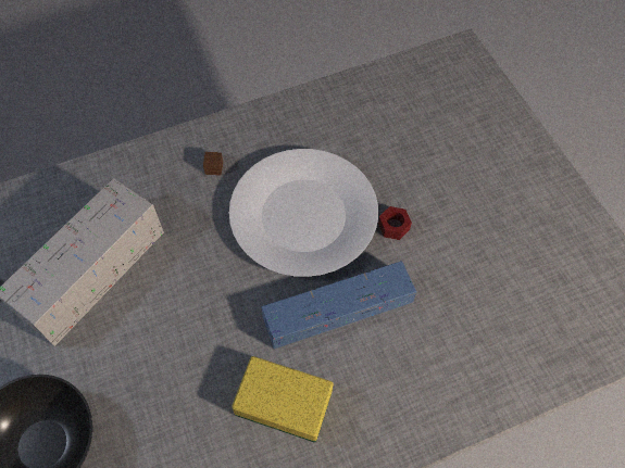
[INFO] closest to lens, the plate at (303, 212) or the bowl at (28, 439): The bowl.
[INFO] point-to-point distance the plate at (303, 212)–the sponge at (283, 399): 0.276m.
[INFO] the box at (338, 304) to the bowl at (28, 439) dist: 0.404m.
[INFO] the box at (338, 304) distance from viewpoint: 0.845m.
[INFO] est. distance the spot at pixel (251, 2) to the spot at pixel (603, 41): 1.093m.
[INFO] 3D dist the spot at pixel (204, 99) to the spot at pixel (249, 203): 1.105m.
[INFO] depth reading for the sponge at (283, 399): 0.787m.
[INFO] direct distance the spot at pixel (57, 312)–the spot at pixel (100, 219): 0.127m.
